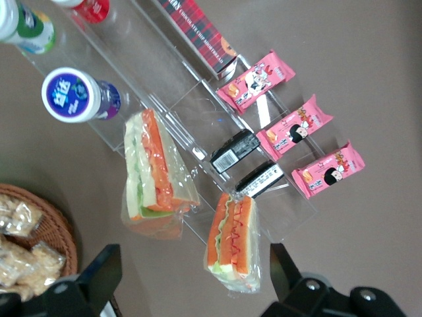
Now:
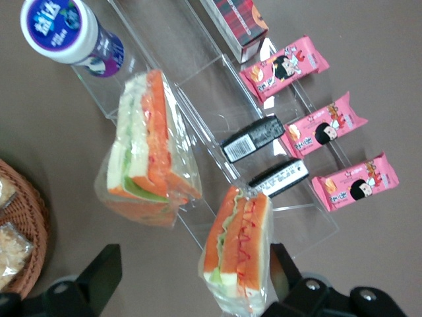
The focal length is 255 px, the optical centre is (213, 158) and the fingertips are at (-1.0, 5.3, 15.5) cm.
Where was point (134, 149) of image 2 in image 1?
[143, 183]
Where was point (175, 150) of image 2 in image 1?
[174, 179]
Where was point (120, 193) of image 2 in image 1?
[139, 219]
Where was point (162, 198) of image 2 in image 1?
[169, 212]
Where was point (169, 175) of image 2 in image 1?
[172, 200]
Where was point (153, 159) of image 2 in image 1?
[159, 189]
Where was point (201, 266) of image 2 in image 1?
[205, 261]
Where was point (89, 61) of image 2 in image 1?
[96, 116]
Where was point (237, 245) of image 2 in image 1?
[230, 242]
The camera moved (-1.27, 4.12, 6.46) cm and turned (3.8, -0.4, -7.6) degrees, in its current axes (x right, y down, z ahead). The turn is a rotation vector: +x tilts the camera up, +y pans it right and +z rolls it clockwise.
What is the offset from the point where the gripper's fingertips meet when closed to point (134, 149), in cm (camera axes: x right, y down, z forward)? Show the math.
In image 1: (143, 183)
Lens distortion: small
Corrected for the turn = (143, 183) rotated by (-3.8, 0.4, 7.6) degrees = (141, 191)
Parallax in y = 191 - 149 = 42 px
Pixels from centre = 191 - 158 = 33 px
Depth = (focal length * move down - pixels from centre * move ahead) / parallax = (255 * 4.12 - 33 * 6.46) / 42 = (1050.6 - 213.18) / 42 = 837.42 / 42 = 19.9 cm
Right of the camera = (x - centre x) * depth / focal length = (134 - 213) * 19.9 / 255 = -6.2 cm
Down from the camera = (y - centre y) * depth / focal length = (149 - 158) * 19.9 / 255 = -0.7 cm
From the fingertips = (right, down, depth) - fingertips = (-6.2, -0.7, 19.9) - (-1.0, 5.3, 15.5) = (-5.2, -6.0, 4.4) cm
If I closed now, would that point be between the fingertips? no
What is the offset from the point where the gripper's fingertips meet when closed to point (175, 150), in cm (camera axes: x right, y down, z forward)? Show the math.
In image 1: (174, 179)
Lens distortion: small
Corrected for the turn = (174, 179) rotated by (-3.8, 0.4, 7.6) degrees = (172, 191)
Parallax in y = 191 - 150 = 41 px
Pixels from centre = 191 - 158 = 33 px
Depth = (focal length * move down - pixels from centre * move ahead) / parallax = (255 * 4.12 - 33 * 6.46) / 41 = (1050.6 - 213.18) / 41 = 837.42 / 41 = 20.4 cm
Right of the camera = (x - centre x) * depth / focal length = (175 - 213) * 20.4 / 255 = -3.0 cm
Down from the camera = (y - centre y) * depth / focal length = (150 - 158) * 20.4 / 255 = -0.6 cm
From the fingertips = (right, down, depth) - fingertips = (-3.0, -0.6, 20.4) - (-1.0, 5.3, 15.5) = (-2.0, -5.9, 4.9) cm
If I closed now, would that point be between the fingertips? no
